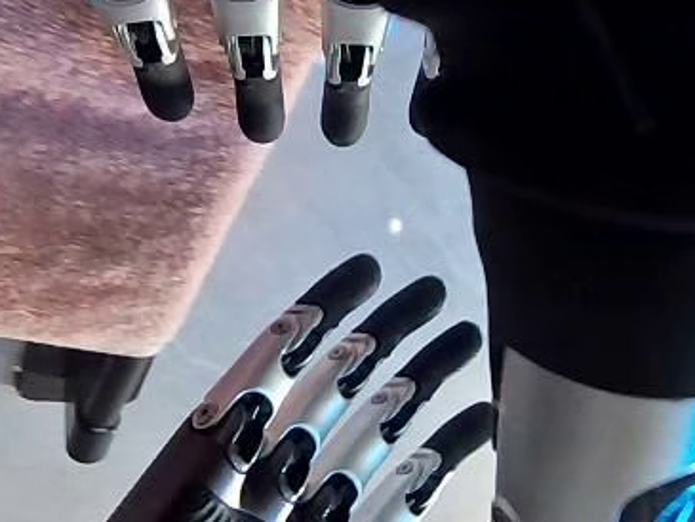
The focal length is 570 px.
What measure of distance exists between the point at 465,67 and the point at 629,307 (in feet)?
0.094

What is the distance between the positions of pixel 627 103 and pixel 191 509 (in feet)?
0.352

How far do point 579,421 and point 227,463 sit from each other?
8.1cm

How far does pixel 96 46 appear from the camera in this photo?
14.8 cm

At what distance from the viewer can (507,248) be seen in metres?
0.061

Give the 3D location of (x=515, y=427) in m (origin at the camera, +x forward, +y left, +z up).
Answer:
(0.075, -0.022, -0.021)

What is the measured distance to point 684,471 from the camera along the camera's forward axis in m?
0.069

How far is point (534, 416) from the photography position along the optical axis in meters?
0.071

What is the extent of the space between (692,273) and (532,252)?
0.015 metres

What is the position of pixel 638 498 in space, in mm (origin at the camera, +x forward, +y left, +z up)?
(71, -35, -29)

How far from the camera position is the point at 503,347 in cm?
7.0

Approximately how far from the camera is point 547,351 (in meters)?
0.064

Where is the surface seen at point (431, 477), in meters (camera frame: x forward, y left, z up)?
(0.158, -0.023, -0.058)

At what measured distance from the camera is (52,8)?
13.8cm

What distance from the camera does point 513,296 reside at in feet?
0.211

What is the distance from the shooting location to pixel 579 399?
0.065m

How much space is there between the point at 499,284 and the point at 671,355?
1.9cm
